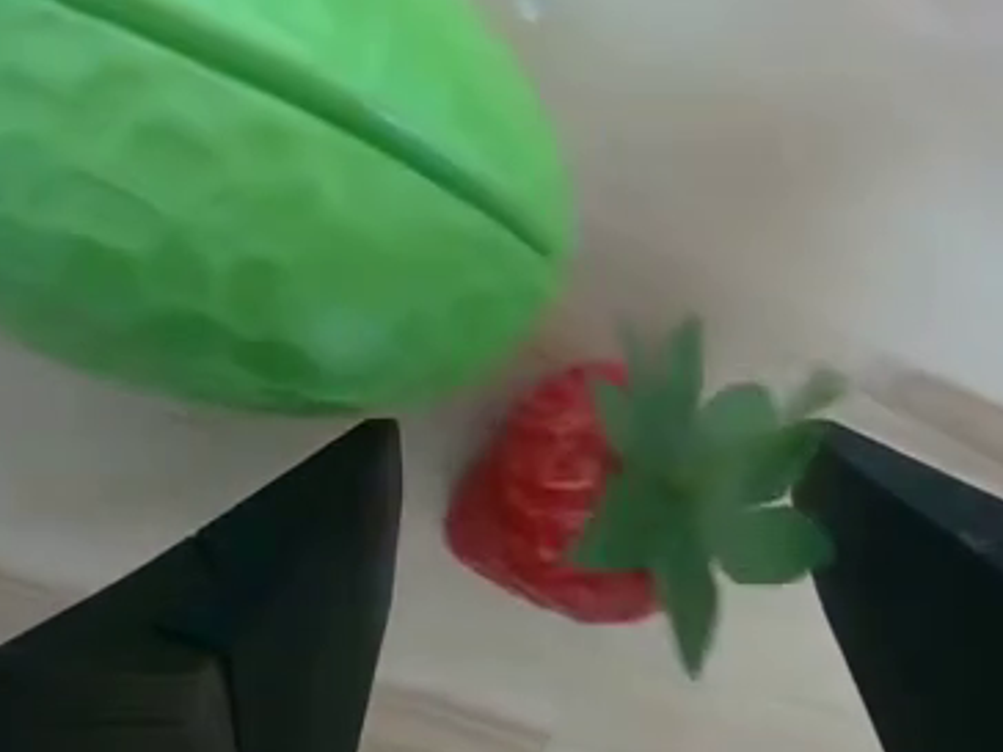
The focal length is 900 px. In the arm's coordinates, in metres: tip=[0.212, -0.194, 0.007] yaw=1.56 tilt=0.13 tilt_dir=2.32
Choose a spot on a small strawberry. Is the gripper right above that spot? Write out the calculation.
Small strawberry: pixel (607, 499)
Spot straight below the gripper: (614, 435)
Offset right in the picture ≈ -0.001 m
Offset up in the picture ≈ -0.008 m
Picture right, in the arm's axes = (cos(yaw), sin(yaw)) = (cos(1.56), sin(1.56)) = (0.011, 1.000)
Picture up, in the arm's axes = (-sin(yaw), cos(yaw)) = (-1.000, 0.011)
Move = offset right × picture right + offset up × picture up = -0.001 × (0.011, 1.000) + (-0.008) × (-1.000, 0.011) = (0.008, -0.001) m
Goal = tip + move = (0.212, -0.194) + (0.008, -0.001) = (0.220, -0.195) m
Length of the move = √(0.008² + (-0.001)²) = 0.008 m
Lined up (within 0.02 m)? 0.008 < 0.02, so yes
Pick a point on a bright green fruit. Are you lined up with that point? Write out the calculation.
Bright green fruit: pixel (183, 161)
Spot straight below the gripper: (614, 435)
Offset right in the picture ≈ -0.040 m
Offset up in the picture ≈ 0.040 m
Picture right, in the arm's axes = (cos(yaw), sin(yaw)) = (cos(1.56), sin(1.56)) = (0.011, 1.000)
Picture up, in the arm's axes = (-sin(yaw), cos(yaw)) = (-1.000, 0.011)
Move = offset right × picture right + offset up × picture up = -0.040 × (0.011, 1.000) + 0.040 × (-1.000, 0.011) = (-0.040, -0.040) m
Goal = tip + move = (0.212, -0.194) + (-0.040, -0.040) = (0.172, -0.234) m
Length of the move = √((-0.040)² + (-0.040)²) = 0.057 m
Lined up (within 0.02 m)? 0.057 ≥ 0.02, so no
